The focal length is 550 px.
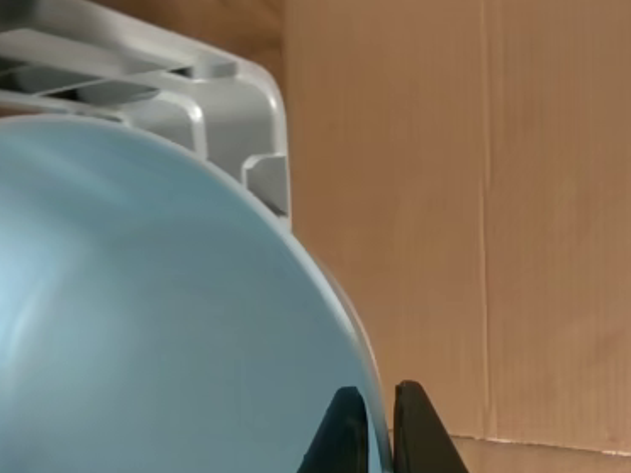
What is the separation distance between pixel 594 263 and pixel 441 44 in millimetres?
206

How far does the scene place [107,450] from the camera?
14.5 cm

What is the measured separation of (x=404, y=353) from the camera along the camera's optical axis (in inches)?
18.32

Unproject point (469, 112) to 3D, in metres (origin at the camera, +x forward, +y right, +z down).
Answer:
(0.419, 0.121, -0.097)

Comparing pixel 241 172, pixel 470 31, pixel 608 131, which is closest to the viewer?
pixel 241 172

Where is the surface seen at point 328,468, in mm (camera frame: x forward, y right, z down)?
(70, 2, 29)

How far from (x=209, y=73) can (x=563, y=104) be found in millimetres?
273

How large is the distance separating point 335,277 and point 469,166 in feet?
0.494

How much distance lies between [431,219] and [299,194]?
12.2 centimetres

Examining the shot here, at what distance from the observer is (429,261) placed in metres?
0.446

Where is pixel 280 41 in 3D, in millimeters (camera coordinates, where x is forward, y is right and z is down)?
(476, -29, -168)

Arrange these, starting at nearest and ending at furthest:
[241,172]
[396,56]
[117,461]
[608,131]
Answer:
[117,461], [241,172], [608,131], [396,56]

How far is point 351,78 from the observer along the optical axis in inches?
18.12

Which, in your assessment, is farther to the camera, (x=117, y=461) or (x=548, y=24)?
(x=548, y=24)

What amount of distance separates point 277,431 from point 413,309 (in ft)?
1.115

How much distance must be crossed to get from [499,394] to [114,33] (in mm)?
380

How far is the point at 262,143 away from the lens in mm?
272

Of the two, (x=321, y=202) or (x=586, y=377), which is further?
(x=321, y=202)

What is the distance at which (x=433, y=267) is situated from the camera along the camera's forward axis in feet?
1.461

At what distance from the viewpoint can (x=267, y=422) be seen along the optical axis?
0.429ft

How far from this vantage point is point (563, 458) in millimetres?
414

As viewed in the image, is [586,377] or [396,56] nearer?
[586,377]

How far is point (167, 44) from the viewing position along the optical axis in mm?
205
